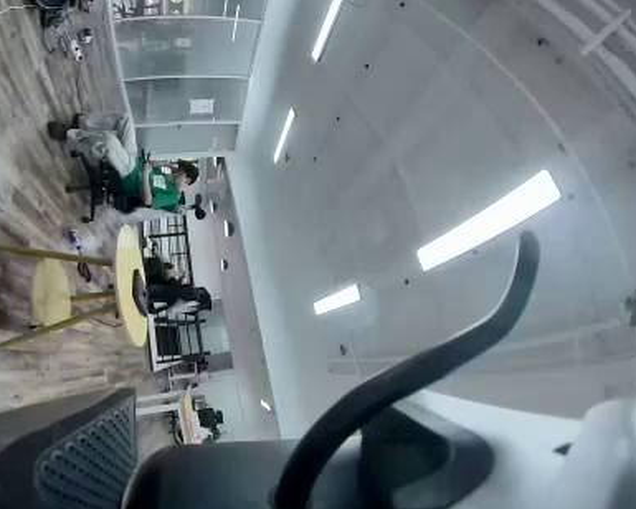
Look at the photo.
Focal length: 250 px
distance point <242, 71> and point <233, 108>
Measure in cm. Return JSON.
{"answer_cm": 95}
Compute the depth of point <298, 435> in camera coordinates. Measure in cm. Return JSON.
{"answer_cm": 453}
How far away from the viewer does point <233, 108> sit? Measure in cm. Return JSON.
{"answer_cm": 521}
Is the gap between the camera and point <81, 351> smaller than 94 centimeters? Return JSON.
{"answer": false}
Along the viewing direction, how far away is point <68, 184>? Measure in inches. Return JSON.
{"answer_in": 60}
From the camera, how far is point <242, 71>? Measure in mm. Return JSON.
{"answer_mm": 4460}
